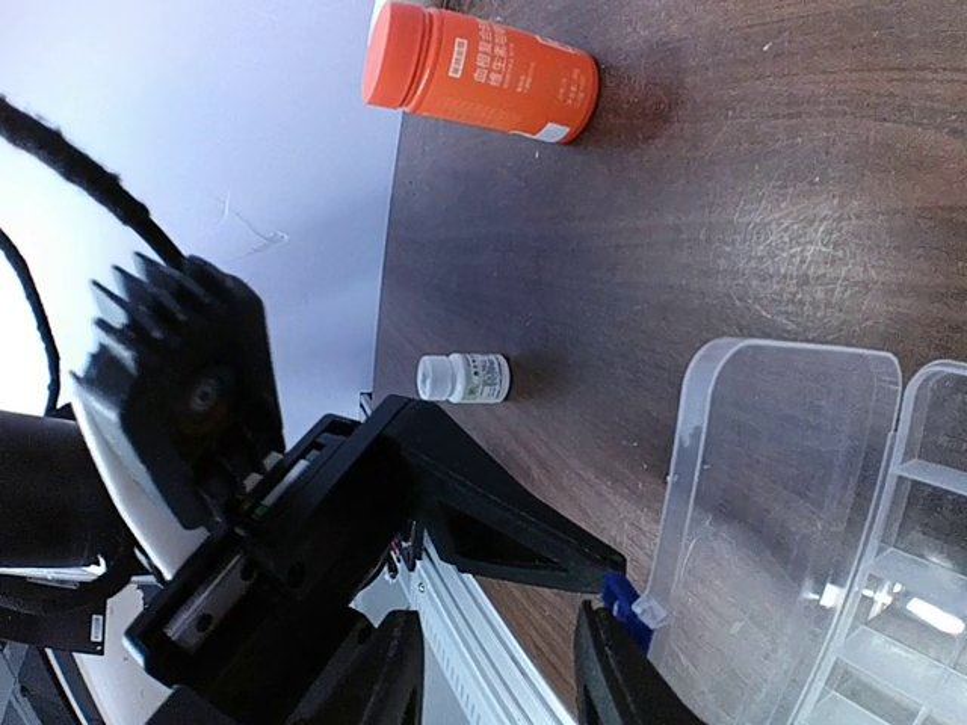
Would pushing the lid @ 398,33 toward the gripper mean moving it leftward in the camera's view? Return JSON.
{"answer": "no"}
Would pushing the lid @ 398,33 toward the gripper mean moving it rightward in the camera's view? Return JSON.
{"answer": "yes"}
